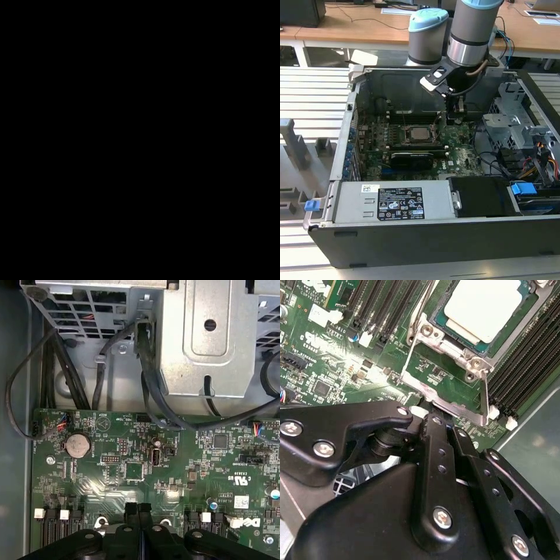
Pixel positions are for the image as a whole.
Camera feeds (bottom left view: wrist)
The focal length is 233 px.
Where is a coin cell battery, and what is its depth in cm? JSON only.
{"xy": [78, 445], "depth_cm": 19.3}
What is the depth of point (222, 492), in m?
0.202
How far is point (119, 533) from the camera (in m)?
0.109
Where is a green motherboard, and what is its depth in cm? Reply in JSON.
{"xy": [133, 473], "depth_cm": 20.1}
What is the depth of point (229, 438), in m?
0.201
